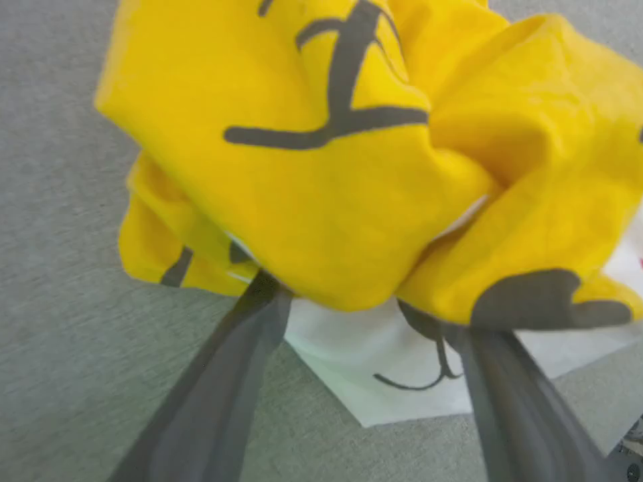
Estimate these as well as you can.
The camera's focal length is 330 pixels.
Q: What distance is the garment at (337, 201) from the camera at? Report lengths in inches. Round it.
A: Around 3 inches.
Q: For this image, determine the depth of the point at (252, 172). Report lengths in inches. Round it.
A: Around 3 inches.
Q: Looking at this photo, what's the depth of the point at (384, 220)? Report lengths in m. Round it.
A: Around 0.07 metres.
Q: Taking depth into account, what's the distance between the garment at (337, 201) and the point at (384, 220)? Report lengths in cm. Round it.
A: Around 1 centimetre.
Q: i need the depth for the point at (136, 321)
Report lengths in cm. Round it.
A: Around 11 centimetres.
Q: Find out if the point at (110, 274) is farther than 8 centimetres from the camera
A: Yes.
